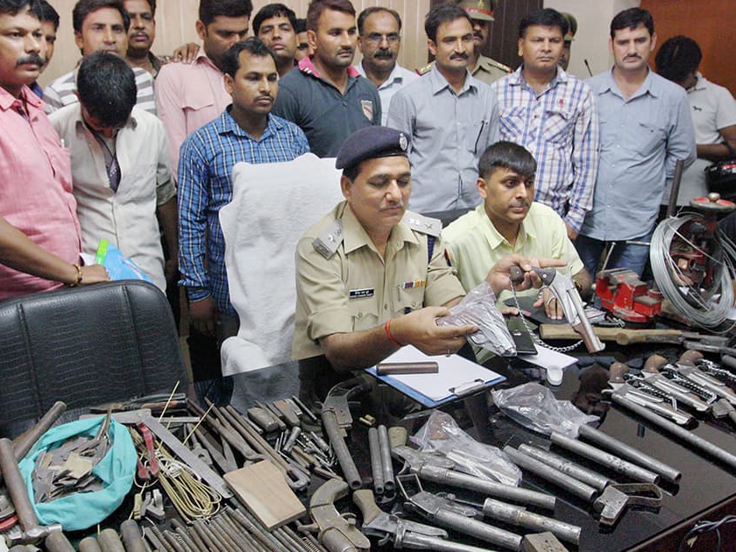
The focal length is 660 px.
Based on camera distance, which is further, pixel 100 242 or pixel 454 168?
pixel 454 168

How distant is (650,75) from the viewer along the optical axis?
3.87 metres

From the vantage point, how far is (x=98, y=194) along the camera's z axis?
2781 millimetres

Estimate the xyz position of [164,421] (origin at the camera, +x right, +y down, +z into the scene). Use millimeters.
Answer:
(-522, 371, 1672)

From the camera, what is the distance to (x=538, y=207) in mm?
3065

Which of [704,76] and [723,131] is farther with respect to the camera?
[704,76]

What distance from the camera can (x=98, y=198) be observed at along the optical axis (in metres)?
2.79

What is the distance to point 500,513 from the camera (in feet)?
4.50

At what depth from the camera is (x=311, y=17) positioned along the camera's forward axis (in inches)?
149

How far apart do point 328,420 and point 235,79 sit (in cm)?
183

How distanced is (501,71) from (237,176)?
120 inches

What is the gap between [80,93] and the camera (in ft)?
8.62

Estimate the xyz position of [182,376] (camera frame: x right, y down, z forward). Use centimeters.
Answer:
(-59, 32, 207)

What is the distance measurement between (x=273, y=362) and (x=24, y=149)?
46.2 inches

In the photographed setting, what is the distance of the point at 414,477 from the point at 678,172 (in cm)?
303

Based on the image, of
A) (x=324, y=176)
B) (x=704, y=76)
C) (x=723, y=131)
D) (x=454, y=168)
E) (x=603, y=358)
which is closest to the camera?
(x=603, y=358)

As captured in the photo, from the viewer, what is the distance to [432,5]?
230 inches

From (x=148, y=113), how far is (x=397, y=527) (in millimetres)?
2334

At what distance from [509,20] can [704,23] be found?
1.57 m

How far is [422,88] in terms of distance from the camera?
3707 millimetres

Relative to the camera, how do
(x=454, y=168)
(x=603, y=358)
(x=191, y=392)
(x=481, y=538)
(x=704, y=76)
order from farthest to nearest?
(x=704, y=76) > (x=454, y=168) > (x=603, y=358) > (x=191, y=392) > (x=481, y=538)

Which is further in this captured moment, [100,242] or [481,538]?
[100,242]

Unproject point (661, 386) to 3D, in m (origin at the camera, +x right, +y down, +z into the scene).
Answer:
(0.86, 0.33, 1.97)
